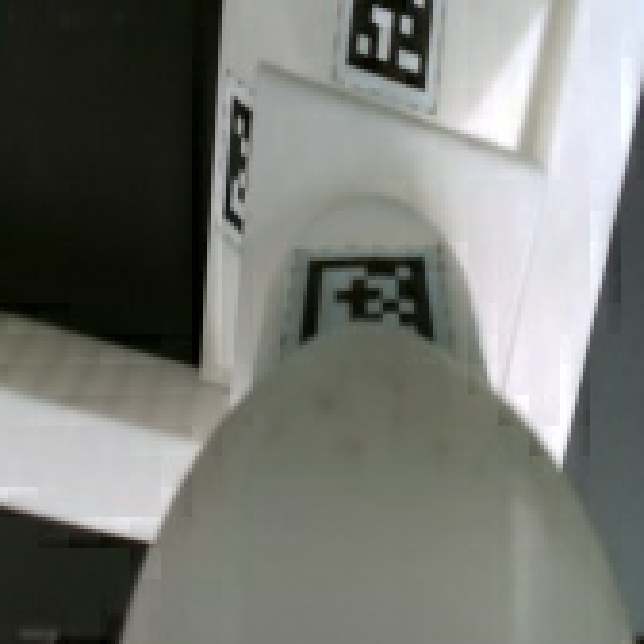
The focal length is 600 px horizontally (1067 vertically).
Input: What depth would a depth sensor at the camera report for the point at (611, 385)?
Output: Depth: 20.0 cm.
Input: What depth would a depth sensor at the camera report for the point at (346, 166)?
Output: Depth: 12.1 cm.
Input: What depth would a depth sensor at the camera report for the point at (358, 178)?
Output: Depth: 12.1 cm.
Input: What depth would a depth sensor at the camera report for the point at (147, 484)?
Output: Depth: 16.7 cm.
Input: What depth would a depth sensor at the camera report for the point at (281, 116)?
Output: Depth: 11.9 cm.
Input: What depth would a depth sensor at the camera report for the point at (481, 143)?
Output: Depth: 12.3 cm.
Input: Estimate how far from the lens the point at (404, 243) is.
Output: Close to 11.8 cm.
